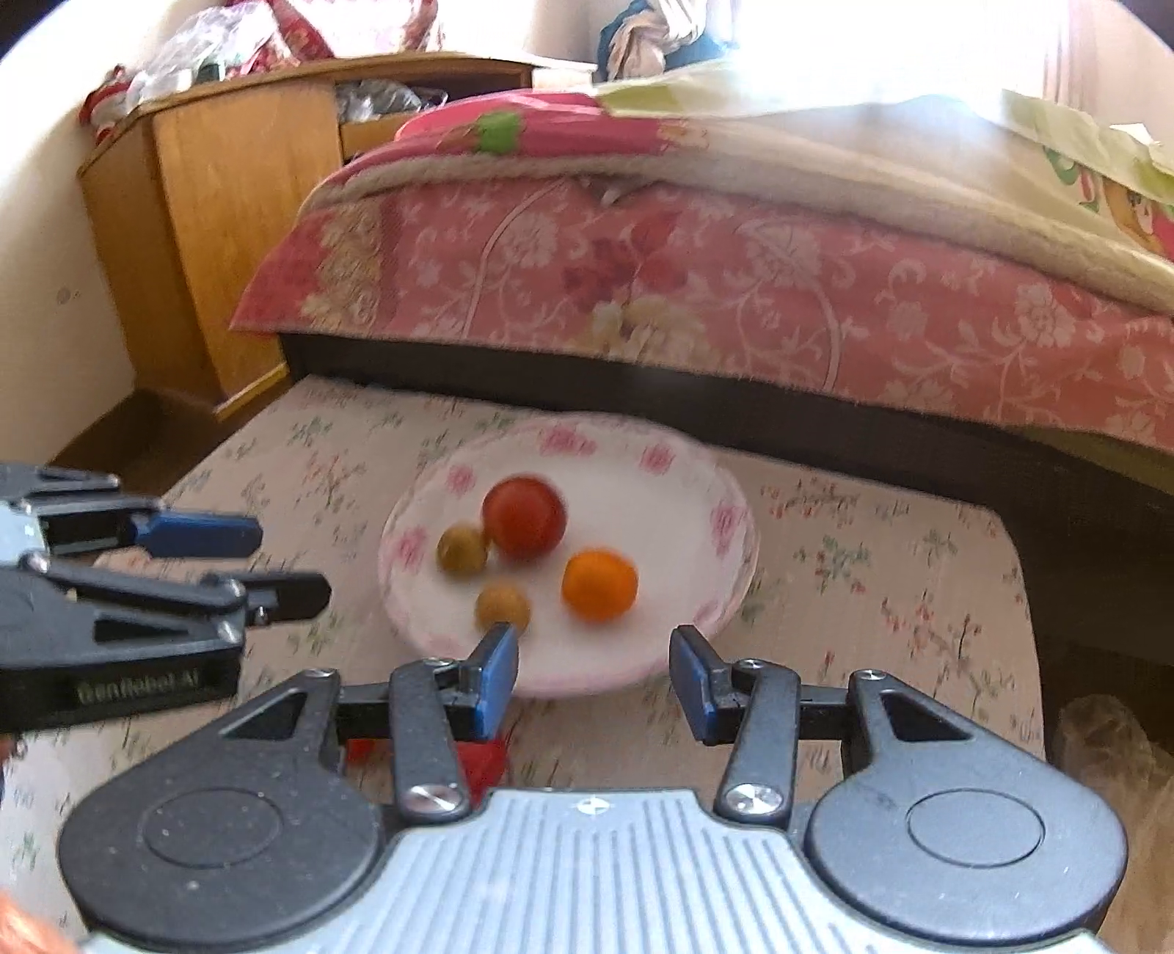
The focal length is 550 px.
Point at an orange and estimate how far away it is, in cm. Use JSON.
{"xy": [601, 581], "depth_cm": 23.2}
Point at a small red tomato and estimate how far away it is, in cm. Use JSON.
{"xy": [523, 514], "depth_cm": 25.5}
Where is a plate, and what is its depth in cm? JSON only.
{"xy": [650, 494], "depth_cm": 29.7}
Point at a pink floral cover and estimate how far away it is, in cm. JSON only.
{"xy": [674, 276], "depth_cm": 30.0}
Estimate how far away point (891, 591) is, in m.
0.248
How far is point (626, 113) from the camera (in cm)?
26.6
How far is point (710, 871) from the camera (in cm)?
4.6
